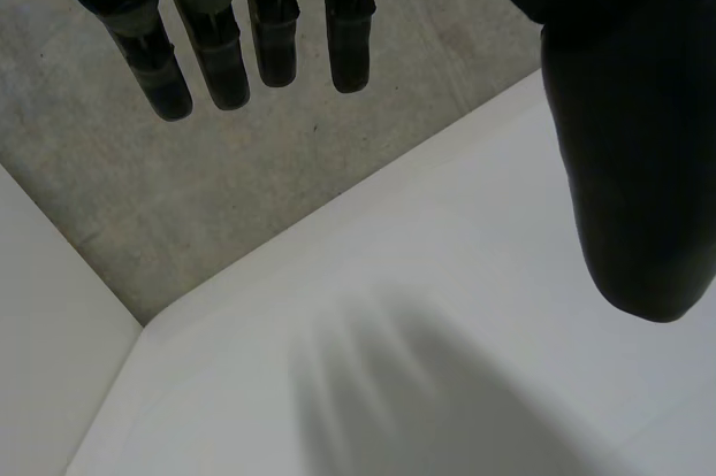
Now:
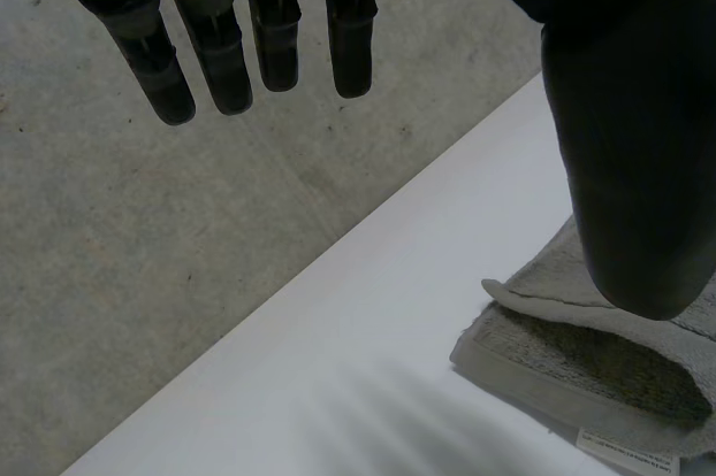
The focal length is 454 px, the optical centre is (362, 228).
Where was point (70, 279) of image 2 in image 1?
[206, 111]
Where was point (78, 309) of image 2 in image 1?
[211, 142]
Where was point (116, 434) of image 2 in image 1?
[236, 266]
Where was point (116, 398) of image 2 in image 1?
[238, 235]
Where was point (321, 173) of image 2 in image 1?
[462, 34]
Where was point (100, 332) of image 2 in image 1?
[229, 169]
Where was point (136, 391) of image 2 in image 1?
[255, 232]
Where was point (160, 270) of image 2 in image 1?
[288, 116]
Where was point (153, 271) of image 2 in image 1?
[282, 116]
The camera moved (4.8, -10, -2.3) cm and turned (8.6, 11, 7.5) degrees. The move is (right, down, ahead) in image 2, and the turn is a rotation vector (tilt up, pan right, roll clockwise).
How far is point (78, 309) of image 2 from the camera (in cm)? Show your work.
In image 1: (211, 142)
Lens distortion: small
With the camera's turn undone = (211, 142) rotated by (-8.6, -11, -7.5) degrees = (103, 234)
Disparity in y = 234 − 309 = -75 px
Pixels from centre = 234 − 228 = 6 px
Depth = (focal length × move down − pixels from centre × move ahead) / disparity = (454 × (-10) − 6 × (-2.3)) / (-75) = (-4540 − (-13.8)) / (-75) = -4526.2 / (-75) = 60.3 cm
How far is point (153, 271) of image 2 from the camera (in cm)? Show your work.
In image 1: (282, 116)
Lens distortion: small
With the camera's turn undone = (282, 116) rotated by (-8.6, -11, -7.5) degrees = (181, 199)
Disparity in y = 199 − 271 = -72 px
Pixels from centre = 199 − 228 = -29 px
Depth = (focal length × move down − pixels from centre × move ahead) / disparity = (454 × (-10) − (-29) × (-2.3)) / (-72) = (-4540 − 66.7) / (-72) = -4606.7 / (-72) = 64.0 cm
